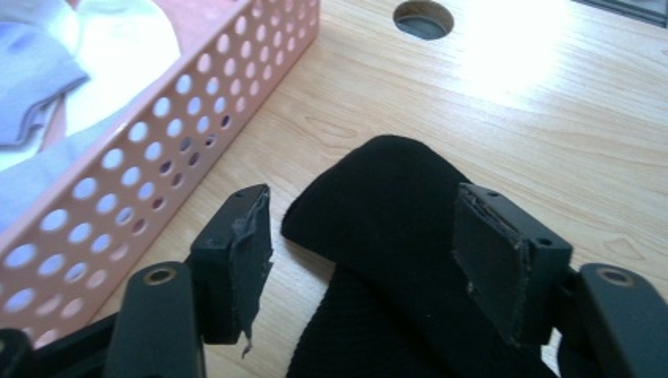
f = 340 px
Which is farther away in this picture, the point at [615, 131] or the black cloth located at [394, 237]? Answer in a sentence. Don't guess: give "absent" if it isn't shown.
That's the point at [615, 131].
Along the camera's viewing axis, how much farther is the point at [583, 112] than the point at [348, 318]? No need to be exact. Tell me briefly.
Approximately 72 millimetres.
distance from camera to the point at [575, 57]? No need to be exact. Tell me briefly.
260 millimetres.
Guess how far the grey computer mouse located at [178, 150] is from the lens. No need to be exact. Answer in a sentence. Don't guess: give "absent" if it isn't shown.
absent
